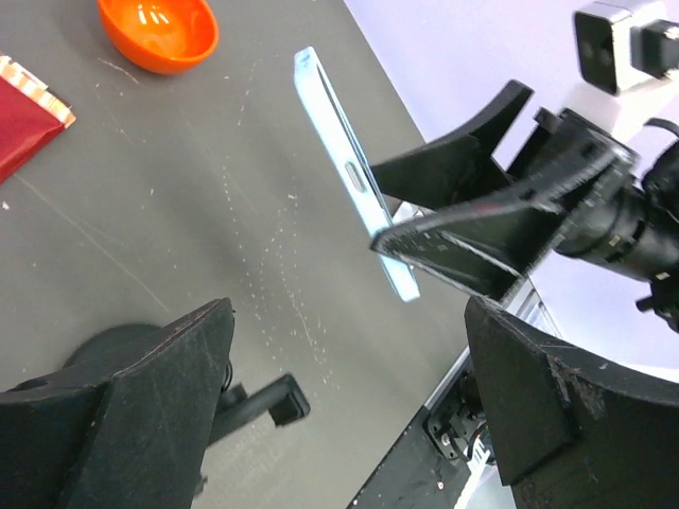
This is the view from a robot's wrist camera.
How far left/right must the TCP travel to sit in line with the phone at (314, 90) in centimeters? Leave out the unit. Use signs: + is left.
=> 1.5
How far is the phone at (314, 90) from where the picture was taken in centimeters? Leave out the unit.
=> 17.7
